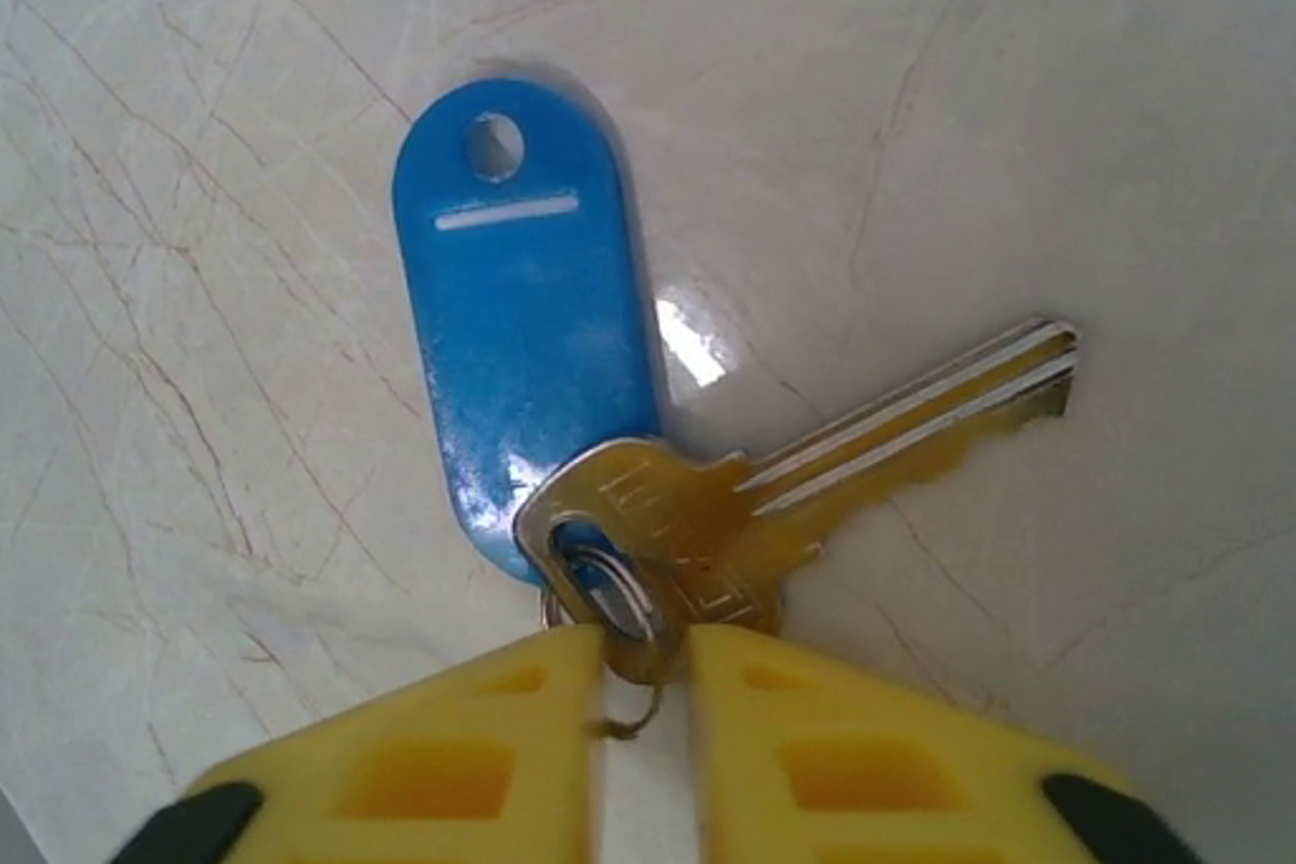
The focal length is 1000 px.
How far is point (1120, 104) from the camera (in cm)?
7.1
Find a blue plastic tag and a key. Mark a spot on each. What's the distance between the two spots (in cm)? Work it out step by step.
Blue plastic tag: pixel (506, 185), depth ≈ 9.0 cm
Key: pixel (708, 539), depth ≈ 8.9 cm
Offset across the image ≈ 3.7 cm
Depth offset = 9.0 - 8.9 = 0.1 cm
Distance = sqrt(offset across the image^2 + depth offset^2) = sqrt(3.7^2 + 0.1^2) = 3.7 cm
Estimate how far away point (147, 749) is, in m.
0.135
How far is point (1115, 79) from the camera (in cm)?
7.1
